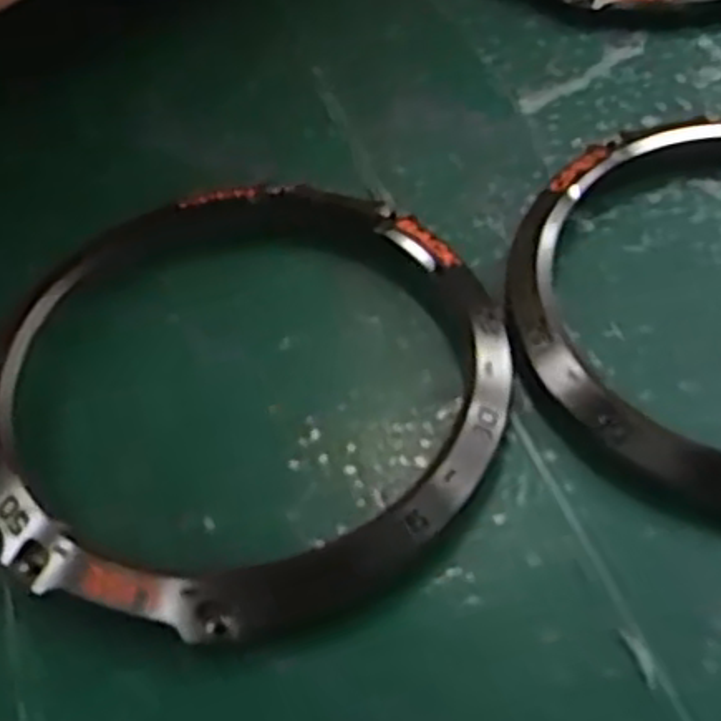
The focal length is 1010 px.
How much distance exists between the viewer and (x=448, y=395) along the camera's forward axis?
86 millimetres

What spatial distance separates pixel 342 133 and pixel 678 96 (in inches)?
1.48

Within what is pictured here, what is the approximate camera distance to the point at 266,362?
0.094m

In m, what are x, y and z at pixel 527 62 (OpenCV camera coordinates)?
(0.020, -0.035, 0.116)

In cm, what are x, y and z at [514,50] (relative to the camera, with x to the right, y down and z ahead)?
(1.8, -3.6, 11.7)

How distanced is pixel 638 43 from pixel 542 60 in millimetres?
11

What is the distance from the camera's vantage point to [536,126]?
0.362ft

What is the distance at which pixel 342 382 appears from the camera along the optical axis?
0.091 m

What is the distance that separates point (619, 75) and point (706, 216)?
0.023m

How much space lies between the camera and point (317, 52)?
12.0cm

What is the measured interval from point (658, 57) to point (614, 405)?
5.1 centimetres

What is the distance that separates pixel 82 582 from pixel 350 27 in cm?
7.5

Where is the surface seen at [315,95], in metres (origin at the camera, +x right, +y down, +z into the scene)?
(-0.005, -0.031, 0.116)

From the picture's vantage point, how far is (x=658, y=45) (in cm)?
11.6

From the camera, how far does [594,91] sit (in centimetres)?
11.3

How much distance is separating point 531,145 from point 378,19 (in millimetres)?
29

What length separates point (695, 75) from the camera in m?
0.112

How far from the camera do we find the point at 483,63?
117 mm
